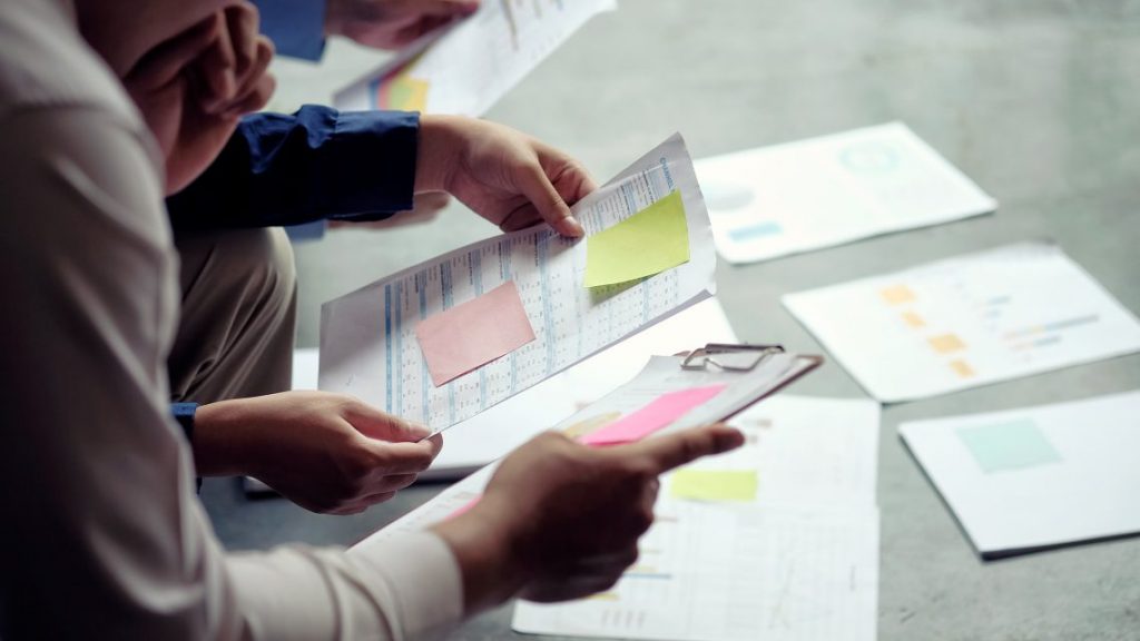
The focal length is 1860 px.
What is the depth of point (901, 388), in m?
1.646
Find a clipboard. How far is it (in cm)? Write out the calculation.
Pixel: (687, 392)
Opposite edges: (553, 427), (822, 357)
Span in the image = sqrt((822 - 553)^2 + (427 - 357)^2) = 278 px
Physical span: about 16.8 cm
Depth = focal length * physical span / span in the image = 1860 * 16.8 / 278 = 112.4 cm
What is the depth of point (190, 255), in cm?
138.5
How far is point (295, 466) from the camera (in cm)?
121.7
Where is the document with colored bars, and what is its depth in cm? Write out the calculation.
Pixel: (541, 288)
Opposite edges: (323, 387), (706, 217)
Span in the image = sqrt((706 - 323)^2 + (387 - 217)^2) = 419 px
Physical span: about 28.7 cm
Depth = focal length * physical span / span in the image = 1860 * 28.7 / 419 = 127.4 cm
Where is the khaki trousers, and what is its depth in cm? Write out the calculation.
Pixel: (234, 315)
Opposite edges: (223, 400), (245, 230)
Span in the image = sqrt((245 - 223)^2 + (400 - 230)^2) = 171 px
Physical span: about 12.9 cm
Depth = focal length * physical span / span in the image = 1860 * 12.9 / 171 = 140.3 cm
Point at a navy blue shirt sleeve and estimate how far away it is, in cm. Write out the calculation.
Pixel: (305, 171)
Opposite edges: (167, 200), (418, 144)
Span in the image = sqrt((418 - 167)^2 + (200 - 144)^2) = 257 px
Physical span: about 19.4 cm
Depth = focal length * physical span / span in the image = 1860 * 19.4 / 257 = 140.4 cm
